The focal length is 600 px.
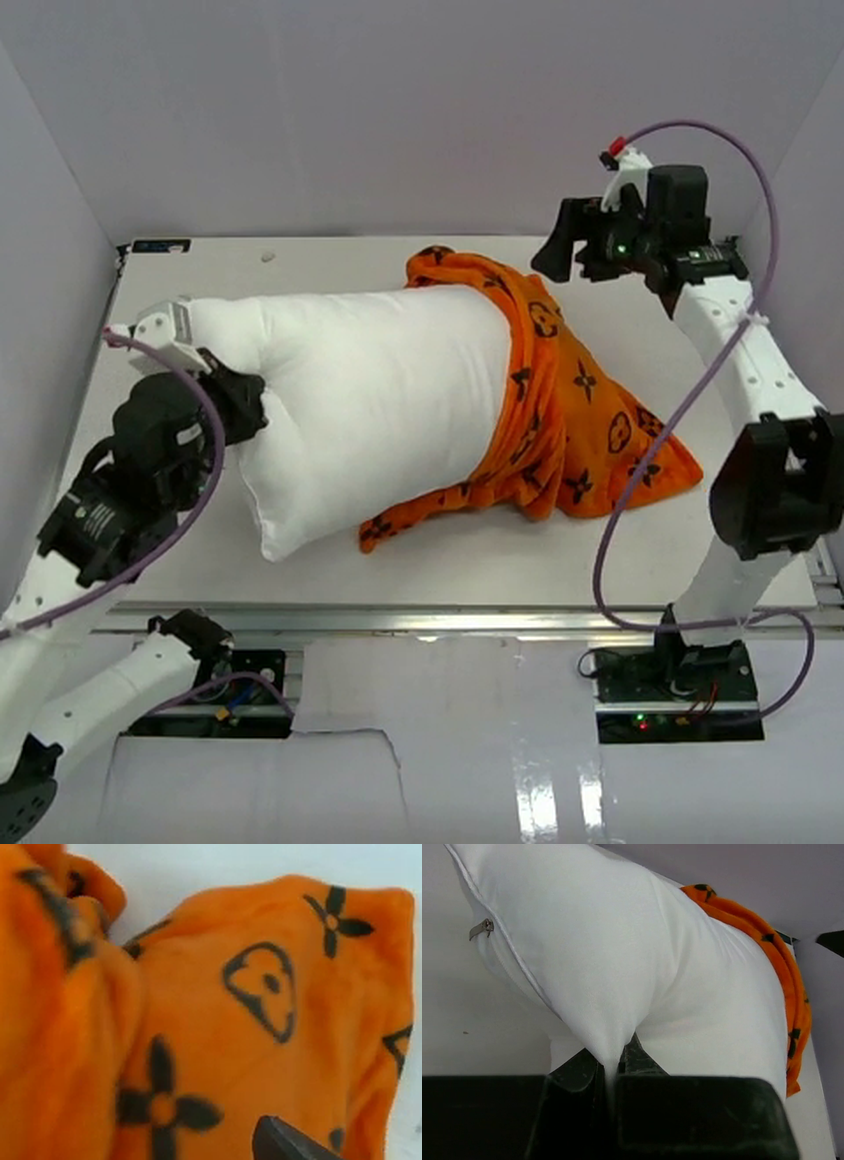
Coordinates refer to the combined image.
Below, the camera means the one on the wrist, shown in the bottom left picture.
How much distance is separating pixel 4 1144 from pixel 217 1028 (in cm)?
11.6

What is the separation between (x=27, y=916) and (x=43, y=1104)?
2.94 inches

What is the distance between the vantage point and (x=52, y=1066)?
0.217 m

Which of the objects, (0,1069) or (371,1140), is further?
(371,1140)

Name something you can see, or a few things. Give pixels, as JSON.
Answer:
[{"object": "pillowcase", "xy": [143, 1147]}]

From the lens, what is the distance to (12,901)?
23.5cm

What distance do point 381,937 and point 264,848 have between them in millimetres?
106

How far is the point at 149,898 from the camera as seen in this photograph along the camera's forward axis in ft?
1.425

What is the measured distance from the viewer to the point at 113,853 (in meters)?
0.451

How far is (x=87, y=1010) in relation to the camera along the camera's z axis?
22.4cm

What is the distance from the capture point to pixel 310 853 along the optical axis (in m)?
0.420

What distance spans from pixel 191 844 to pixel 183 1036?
21.0 cm

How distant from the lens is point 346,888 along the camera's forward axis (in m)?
0.387

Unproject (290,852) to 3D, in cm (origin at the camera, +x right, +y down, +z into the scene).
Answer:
(5.2, -9.8, 42.4)

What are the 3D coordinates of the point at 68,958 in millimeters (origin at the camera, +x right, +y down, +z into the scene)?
(-54, -17, 231)

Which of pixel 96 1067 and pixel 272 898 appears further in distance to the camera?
pixel 272 898

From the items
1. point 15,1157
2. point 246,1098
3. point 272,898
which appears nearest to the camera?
point 15,1157

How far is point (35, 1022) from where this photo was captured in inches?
8.64
